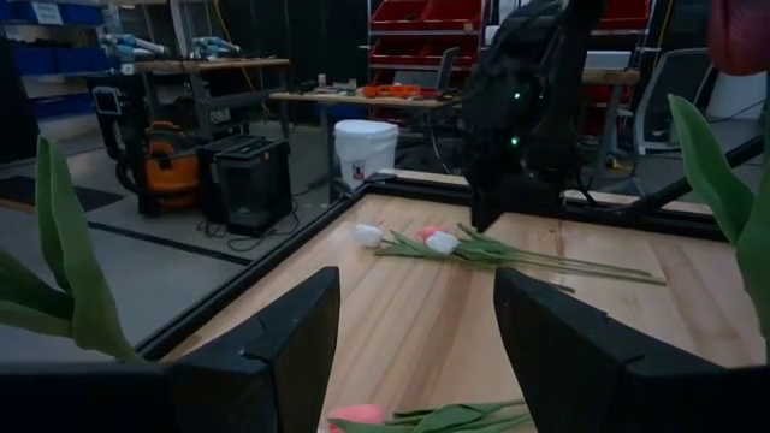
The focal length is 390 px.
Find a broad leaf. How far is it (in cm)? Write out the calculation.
Pixel: (717, 185)
Endpoints: (671, 111), (744, 226)
Size in pixels = √((744 − 671)² + (226 − 111)²) = 136 px
Actual size ≈ 5.9 cm
Depth = focal length × actual size / size in pixels = 390 × 5.9 / 136 = 16.9 cm
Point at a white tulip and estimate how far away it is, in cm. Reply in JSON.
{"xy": [367, 235], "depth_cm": 63.5}
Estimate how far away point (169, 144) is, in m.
2.641
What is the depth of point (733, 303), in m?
0.492
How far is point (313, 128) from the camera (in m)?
4.061
